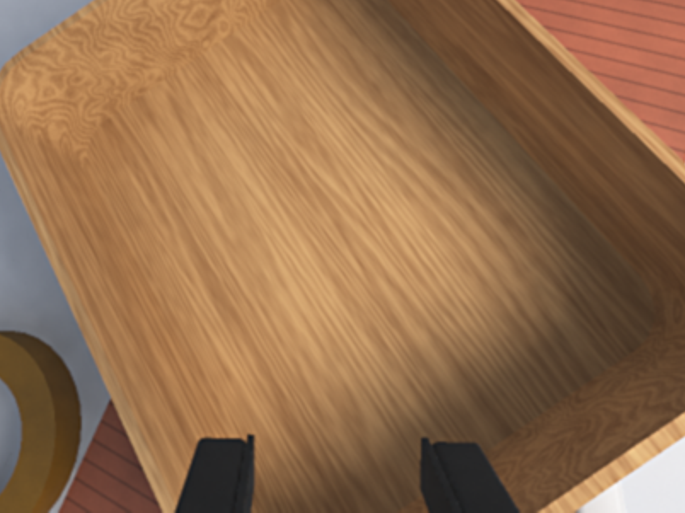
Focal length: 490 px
The end-effector-frame vertical offset from the gripper line to the bin near (360, 213) comes out to 35 millimetres up.
The gap between the jaw tips and the spot at (169, 415) is about 127 millimetres.
Depth-wise, along the approach, the bin near (360, 213) lies in front of the fingers by 169 millimetres.
The TCP must translate sideways to align with the bin near (360, 213), by 27 millimetres right.
